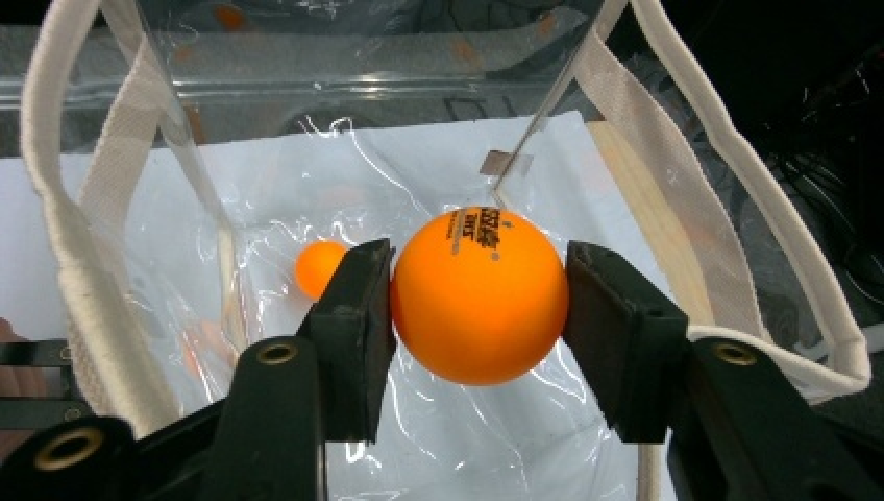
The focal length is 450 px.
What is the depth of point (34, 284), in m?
0.277
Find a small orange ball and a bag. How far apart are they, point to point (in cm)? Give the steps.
Small orange ball: pixel (320, 257), depth ≈ 29.3 cm
Bag: pixel (278, 172), depth ≈ 34.0 cm
Gap across the image ≈ 7.7 cm
Depth gap = 34.0 - 29.3 = 4.7 cm
Distance = sqrt(gap across the image^2 + depth gap^2) = sqrt(7.7^2 + 4.7^2) = 9.0 cm
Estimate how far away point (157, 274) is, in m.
0.298
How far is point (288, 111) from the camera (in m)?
0.283
